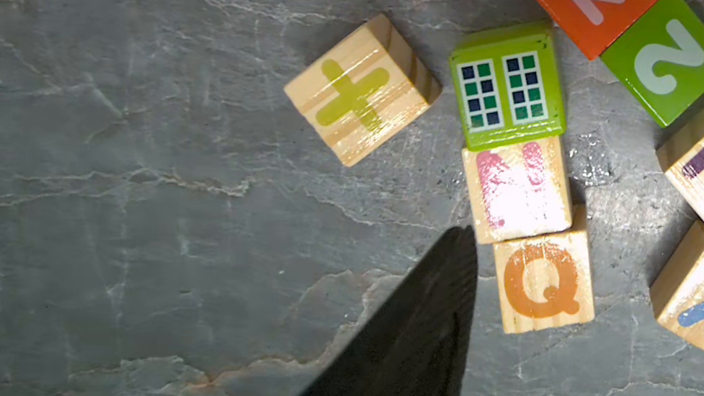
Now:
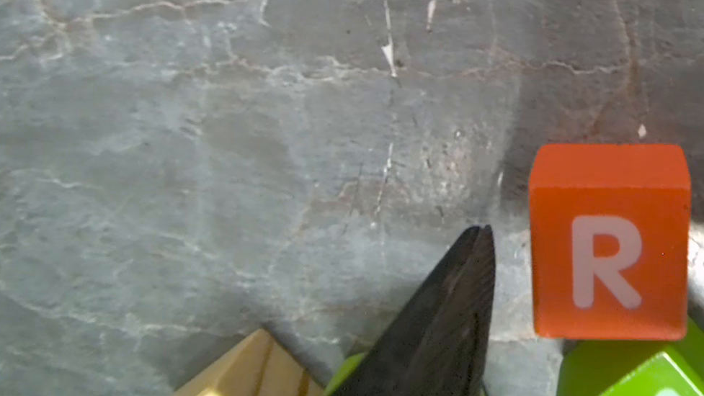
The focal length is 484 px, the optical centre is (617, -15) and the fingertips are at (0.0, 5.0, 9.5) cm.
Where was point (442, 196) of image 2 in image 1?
out of view
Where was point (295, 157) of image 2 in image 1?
out of view
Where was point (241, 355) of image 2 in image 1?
[371, 24]
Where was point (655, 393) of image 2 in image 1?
[666, 23]
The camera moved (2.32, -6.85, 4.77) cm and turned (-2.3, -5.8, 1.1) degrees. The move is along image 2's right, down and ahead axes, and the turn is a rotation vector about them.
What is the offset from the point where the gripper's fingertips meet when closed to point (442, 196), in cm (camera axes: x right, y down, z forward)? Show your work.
In image 1: out of view, so can't triangulate
Estimated depth ≈ 10.3 cm
Right of the camera ≈ -3.7 cm
Down from the camera ≈ 4.2 cm
From the fingertips = (right, down, depth) − fingertips = (-3.7, 4.2, 10.3) − (0.0, 5.0, 9.5) = (-3.7, -0.8, 0.8) cm
Would closing now pinch that exact spot? maybe
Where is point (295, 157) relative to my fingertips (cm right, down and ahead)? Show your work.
In image 1: out of view, so can't triangulate
Estimated depth ≈ 10.2 cm
Right of the camera ≈ -6.8 cm
Down from the camera ≈ 3.4 cm
From the fingertips = (right, down, depth) − fingertips = (-6.8, 3.4, 10.2) − (0.0, 5.0, 9.5) = (-6.8, -1.6, 0.7) cm
Would closing now pinch that exact spot? no
